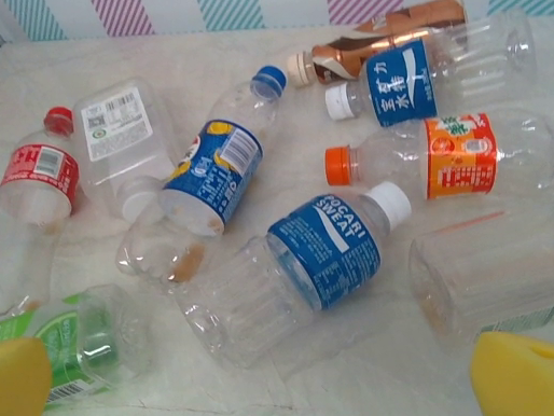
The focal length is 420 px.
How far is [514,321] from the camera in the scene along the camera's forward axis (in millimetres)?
235

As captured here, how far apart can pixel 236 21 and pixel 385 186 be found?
38.1 cm

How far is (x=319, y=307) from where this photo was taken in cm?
26.2

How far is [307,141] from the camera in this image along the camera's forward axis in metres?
0.393

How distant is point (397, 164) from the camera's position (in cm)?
29.9

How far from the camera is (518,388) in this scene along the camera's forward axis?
8.2cm

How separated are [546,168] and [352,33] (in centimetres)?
21.0

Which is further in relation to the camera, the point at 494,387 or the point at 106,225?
the point at 106,225

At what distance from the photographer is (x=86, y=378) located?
0.820ft

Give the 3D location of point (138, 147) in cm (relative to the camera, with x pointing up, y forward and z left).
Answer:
(5.2, 35.5, 11.9)

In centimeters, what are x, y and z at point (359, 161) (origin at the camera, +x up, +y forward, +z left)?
(3.5, 31.6, -6.0)

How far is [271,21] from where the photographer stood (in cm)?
54.5

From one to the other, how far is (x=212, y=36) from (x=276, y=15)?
3.44 inches

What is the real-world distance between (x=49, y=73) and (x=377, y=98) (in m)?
0.480

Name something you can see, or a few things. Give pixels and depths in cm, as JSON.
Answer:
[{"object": "white-capped blue-label bottle", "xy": [327, 262], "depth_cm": 24.7}]

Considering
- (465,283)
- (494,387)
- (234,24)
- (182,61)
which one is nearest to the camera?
(494,387)

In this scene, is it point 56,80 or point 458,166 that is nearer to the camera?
point 458,166

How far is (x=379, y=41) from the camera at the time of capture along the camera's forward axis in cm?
38.2
